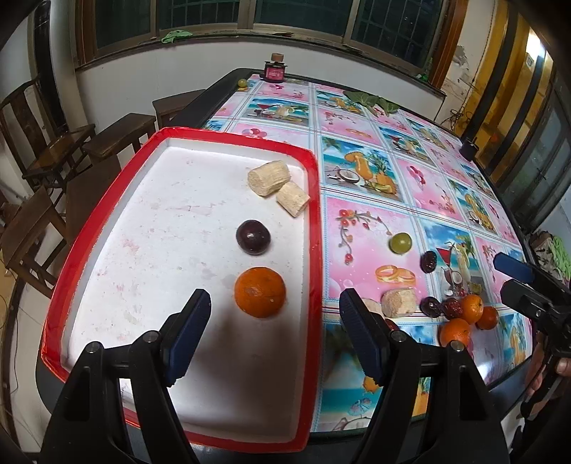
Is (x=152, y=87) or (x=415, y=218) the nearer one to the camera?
(x=415, y=218)

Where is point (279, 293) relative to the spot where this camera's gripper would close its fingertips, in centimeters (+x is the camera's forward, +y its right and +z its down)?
(1.6, 0.4, 0.6)

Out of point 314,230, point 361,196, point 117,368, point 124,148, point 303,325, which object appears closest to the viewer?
point 117,368

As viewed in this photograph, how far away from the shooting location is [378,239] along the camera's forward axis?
0.752ft

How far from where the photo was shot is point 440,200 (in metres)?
0.300

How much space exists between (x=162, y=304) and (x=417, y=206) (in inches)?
13.38

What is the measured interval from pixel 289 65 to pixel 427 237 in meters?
1.295

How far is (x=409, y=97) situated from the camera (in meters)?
1.071

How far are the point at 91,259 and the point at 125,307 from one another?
6.0 centimetres

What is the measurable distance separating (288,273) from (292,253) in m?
0.022

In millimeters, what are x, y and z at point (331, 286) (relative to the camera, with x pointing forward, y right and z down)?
(189, 51, 47)

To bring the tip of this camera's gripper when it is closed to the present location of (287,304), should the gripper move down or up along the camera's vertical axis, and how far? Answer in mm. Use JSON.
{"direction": "down", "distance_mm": 22}

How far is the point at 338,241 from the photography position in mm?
220

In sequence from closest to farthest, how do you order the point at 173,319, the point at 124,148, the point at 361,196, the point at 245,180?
1. the point at 173,319
2. the point at 245,180
3. the point at 361,196
4. the point at 124,148

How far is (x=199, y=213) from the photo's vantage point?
0.207m

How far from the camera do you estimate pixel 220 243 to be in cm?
19.2

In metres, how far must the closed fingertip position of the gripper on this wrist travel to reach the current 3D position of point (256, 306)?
0.020

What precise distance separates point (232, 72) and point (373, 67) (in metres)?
0.994

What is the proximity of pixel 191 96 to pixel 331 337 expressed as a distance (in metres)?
1.440

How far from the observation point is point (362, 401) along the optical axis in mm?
128

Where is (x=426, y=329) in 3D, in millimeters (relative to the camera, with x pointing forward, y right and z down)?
(169, 155, 98)

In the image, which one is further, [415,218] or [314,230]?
[415,218]

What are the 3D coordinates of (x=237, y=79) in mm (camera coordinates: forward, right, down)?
(511, -105, -442)

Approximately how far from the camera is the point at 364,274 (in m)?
0.200

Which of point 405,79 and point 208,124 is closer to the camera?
point 208,124

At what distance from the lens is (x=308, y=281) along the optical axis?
7.05 inches

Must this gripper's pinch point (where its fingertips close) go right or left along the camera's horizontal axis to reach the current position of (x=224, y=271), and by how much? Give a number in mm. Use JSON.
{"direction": "left", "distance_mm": 41}
